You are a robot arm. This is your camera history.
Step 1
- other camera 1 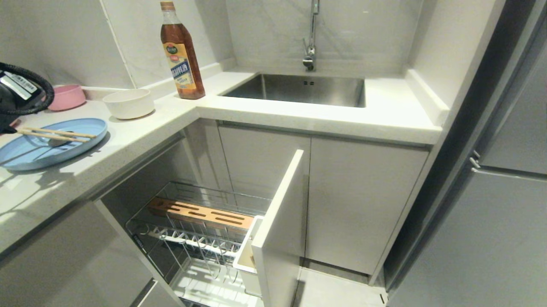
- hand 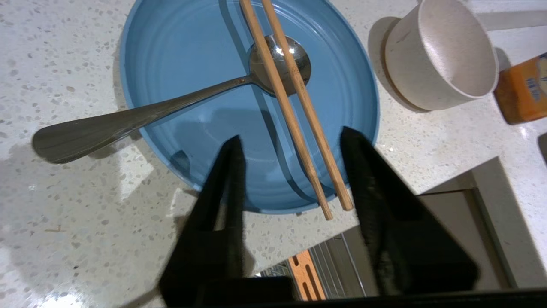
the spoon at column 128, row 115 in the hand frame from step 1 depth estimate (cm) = 18
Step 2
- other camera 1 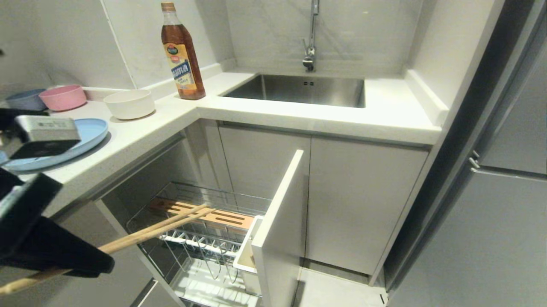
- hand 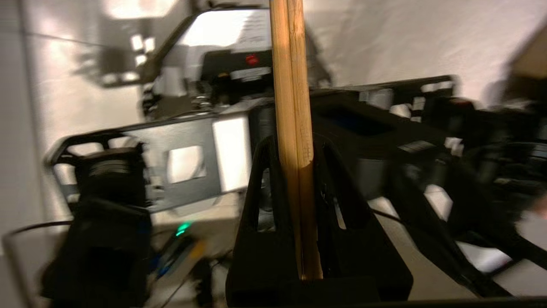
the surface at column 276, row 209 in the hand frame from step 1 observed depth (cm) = 19
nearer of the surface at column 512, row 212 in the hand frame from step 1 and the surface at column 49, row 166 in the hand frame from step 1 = surface at column 49, row 166 in the hand frame from step 1
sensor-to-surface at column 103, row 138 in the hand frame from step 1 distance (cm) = 18
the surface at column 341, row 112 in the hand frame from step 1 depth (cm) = 26
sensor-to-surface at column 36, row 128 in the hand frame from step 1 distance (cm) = 18
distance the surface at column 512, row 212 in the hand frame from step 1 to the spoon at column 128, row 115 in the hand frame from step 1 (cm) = 45
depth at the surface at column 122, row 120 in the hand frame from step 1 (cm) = 18
